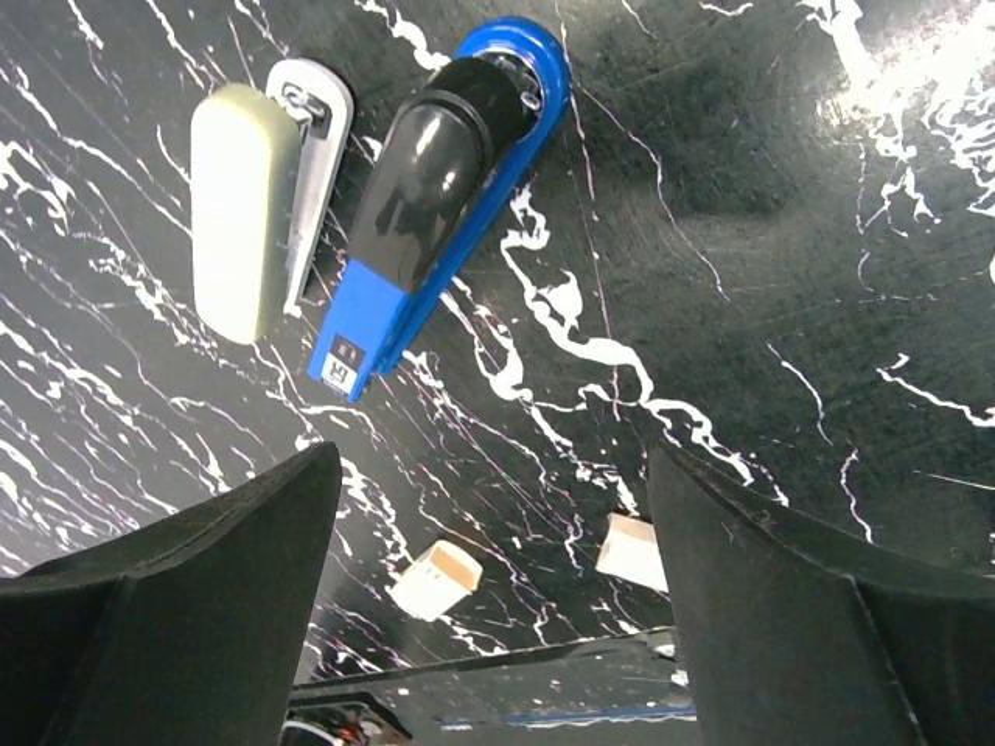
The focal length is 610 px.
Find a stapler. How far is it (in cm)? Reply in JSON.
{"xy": [268, 148], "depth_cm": 17.4}
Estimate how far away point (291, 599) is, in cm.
11.5
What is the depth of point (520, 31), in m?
0.18
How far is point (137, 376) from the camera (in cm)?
33.7
